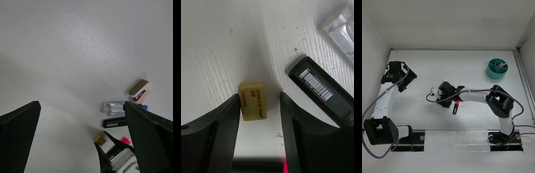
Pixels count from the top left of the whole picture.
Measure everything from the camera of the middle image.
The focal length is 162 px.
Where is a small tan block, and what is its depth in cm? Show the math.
Position in the image: (253, 101)
Endpoints: (250, 82), (254, 120)
Span in pixels = √((254 - 250)² + (120 - 82)²) = 38 px
Real span ≈ 3.3 cm
Depth = focal length · real span / span in pixels = 162 · 3.3 / 38 = 14.1 cm
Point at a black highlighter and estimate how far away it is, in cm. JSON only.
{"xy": [326, 92], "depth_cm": 13.3}
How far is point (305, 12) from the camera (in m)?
0.128
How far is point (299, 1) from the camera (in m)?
0.126
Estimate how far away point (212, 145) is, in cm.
6.8
